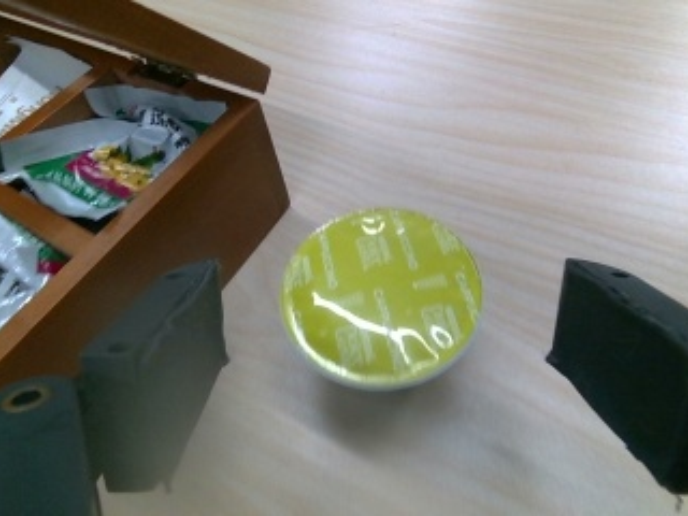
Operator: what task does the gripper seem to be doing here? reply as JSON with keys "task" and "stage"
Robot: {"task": "picking up the round foil-topped item from the table", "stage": "jaws open on either side, not grasped yet"}
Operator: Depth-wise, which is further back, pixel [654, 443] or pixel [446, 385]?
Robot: Pixel [446, 385].
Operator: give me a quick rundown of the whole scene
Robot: A round capsule with a shiny printed lid sits on a light wood-grain table between two open gripper fingers. On the left is an open brown wooden box with compartments holding small packets.
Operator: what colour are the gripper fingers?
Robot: The gripper fingers are dark grey to black.
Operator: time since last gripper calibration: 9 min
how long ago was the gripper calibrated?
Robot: 9 min ago
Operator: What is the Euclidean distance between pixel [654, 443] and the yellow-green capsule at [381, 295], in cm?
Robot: Roughly 5.7 centimeters.
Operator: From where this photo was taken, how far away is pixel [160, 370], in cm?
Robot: Roughly 6.7 centimeters.
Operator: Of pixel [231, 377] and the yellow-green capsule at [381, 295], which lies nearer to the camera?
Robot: The yellow-green capsule at [381, 295].
